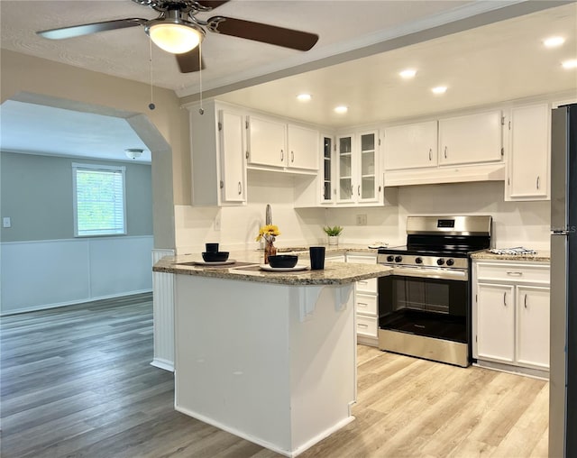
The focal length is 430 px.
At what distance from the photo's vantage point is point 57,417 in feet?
9.00

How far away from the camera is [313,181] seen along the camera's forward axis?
4629 millimetres

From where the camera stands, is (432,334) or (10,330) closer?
(432,334)

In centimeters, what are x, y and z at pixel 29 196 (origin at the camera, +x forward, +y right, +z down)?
(618, -371, -47)

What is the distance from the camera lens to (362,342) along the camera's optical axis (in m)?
4.25

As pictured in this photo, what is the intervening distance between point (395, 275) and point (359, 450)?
1949mm

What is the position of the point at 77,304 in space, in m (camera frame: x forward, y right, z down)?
(6.55, -3.21, 1.14)

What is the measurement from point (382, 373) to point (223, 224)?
6.20 feet

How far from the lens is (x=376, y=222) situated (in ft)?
15.6

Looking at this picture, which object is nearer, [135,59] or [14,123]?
[135,59]

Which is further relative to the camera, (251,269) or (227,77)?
(227,77)

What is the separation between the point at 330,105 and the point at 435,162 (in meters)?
1.15

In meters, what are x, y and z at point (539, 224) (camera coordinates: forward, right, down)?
(3.73, 2.17, -0.04)

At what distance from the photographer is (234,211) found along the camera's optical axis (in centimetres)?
412

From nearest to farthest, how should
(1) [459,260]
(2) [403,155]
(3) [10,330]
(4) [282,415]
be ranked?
1. (4) [282,415]
2. (1) [459,260]
3. (2) [403,155]
4. (3) [10,330]

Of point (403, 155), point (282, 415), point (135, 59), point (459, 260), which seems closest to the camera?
point (282, 415)

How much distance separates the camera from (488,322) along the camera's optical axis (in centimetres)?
345

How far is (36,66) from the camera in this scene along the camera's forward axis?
2.82 metres

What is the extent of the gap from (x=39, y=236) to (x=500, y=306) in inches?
238

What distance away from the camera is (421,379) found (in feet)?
10.8

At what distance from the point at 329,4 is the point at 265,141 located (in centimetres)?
187

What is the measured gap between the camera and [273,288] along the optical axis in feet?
7.48

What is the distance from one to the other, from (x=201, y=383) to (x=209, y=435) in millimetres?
318
